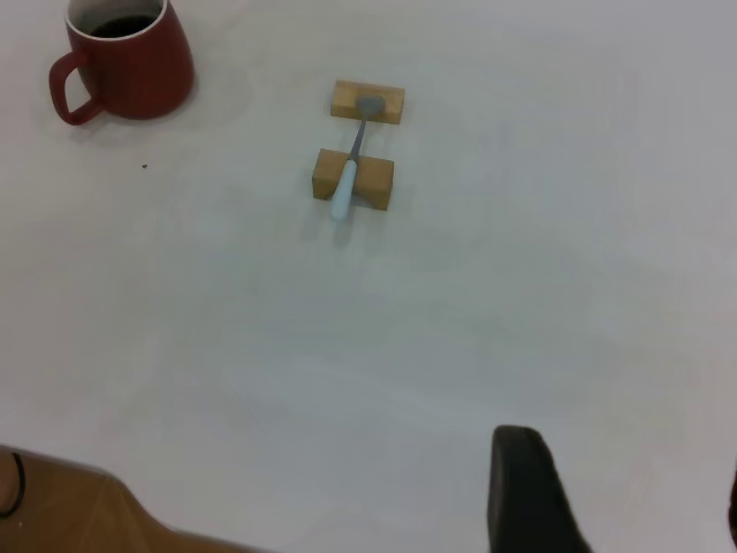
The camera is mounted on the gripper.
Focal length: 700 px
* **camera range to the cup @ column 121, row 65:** 547mm
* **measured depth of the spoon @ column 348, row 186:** 533mm
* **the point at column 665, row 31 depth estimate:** 672mm
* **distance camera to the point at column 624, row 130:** 610mm
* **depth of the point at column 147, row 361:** 492mm
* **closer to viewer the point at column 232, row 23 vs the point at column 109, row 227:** the point at column 109, row 227
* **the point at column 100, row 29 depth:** 573mm
